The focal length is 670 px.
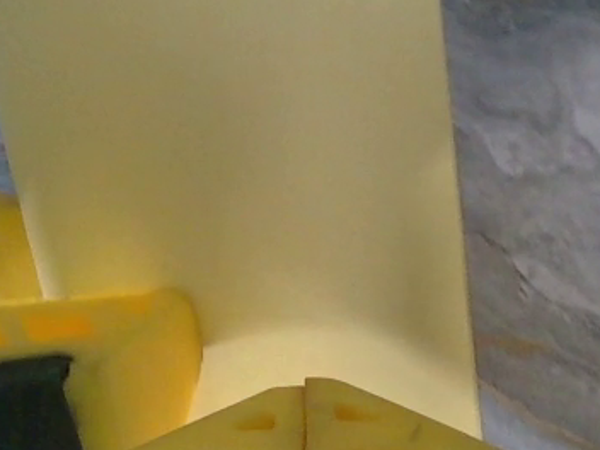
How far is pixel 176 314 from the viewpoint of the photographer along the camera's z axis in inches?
4.65

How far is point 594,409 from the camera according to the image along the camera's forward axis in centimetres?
8.8

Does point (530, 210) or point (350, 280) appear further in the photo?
point (350, 280)

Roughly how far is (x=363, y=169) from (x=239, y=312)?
0.040 m

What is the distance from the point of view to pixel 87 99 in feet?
0.395

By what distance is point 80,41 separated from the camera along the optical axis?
0.380 feet

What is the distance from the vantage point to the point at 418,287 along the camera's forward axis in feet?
0.328

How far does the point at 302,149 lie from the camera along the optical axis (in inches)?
4.03

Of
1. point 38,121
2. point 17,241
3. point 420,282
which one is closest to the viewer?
point 420,282

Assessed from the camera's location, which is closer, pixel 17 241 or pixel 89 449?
pixel 89 449

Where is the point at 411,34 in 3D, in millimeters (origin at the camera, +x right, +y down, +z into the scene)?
(15, -25, 86)

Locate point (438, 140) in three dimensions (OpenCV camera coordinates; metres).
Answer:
(0.019, -0.011, 0.089)

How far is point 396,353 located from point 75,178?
70 mm

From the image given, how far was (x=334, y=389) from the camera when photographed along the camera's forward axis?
89 mm

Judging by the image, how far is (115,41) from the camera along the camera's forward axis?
113 mm

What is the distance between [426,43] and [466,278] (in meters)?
0.033

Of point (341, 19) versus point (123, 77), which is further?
point (123, 77)

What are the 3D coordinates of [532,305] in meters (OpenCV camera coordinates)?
(0.030, 0.010, 0.088)

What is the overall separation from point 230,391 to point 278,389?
44mm

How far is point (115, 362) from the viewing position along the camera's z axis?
93mm

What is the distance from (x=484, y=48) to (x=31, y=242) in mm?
107

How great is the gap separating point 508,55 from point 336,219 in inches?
1.48

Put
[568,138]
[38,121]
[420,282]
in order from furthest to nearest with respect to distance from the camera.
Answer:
[38,121] > [420,282] > [568,138]
